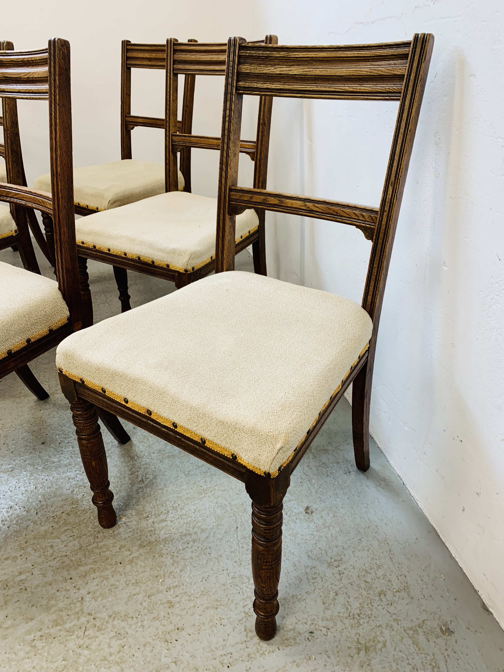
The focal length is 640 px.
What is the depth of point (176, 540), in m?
1.232
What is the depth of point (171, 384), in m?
0.944
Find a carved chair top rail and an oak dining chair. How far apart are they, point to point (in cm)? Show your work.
Carved chair top rail: at (324, 70), depth ~ 112.8 cm
Oak dining chair: at (254, 320), depth ~ 108.7 cm
Gap across the image ~ 46.1 cm
Depth gap = 112.8 - 108.7 = 4.1 cm
Distance = sqrt(gap across the image**2 + depth gap**2) = sqrt(46.1**2 + 4.1**2) = 46.3 cm
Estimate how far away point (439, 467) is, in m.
1.207
